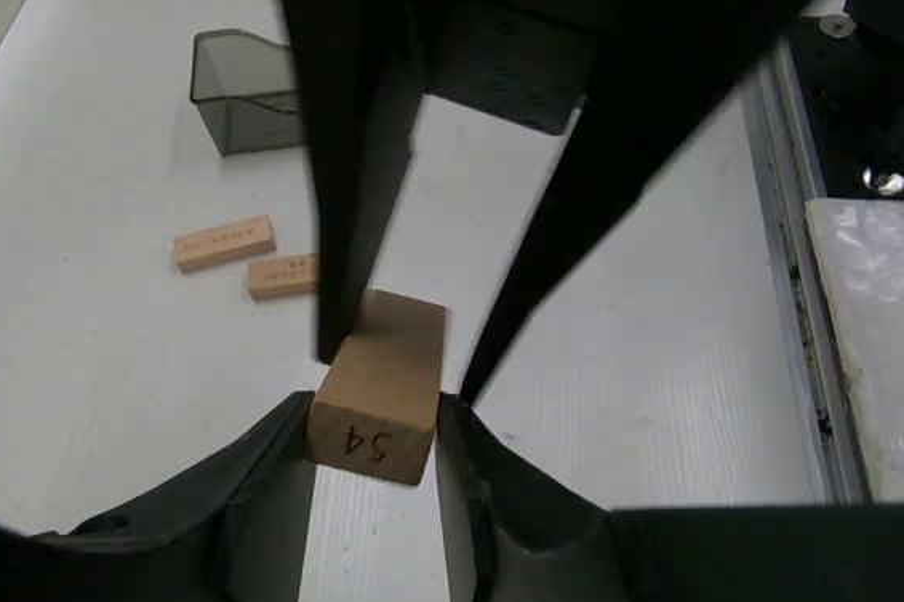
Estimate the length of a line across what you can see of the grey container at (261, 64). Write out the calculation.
Actual size ~ 9.7 cm
Opposite edges: (234, 31), (251, 151)
Size in pixels = sqrt((251 - 234)**2 + (151 - 31)**2) = 121 px
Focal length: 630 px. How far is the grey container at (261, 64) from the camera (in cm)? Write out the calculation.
Distance from the camera = focal length * actual size / size in pixels = 630 * 9.7 / 121 = 50.5 cm
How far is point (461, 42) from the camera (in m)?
0.14
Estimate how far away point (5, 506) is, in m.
0.40
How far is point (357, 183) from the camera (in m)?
0.12
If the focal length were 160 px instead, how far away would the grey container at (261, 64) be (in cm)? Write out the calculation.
Distance from the camera = focal length * actual size / size in pixels = 160 * 9.7 / 121 = 12.8 cm
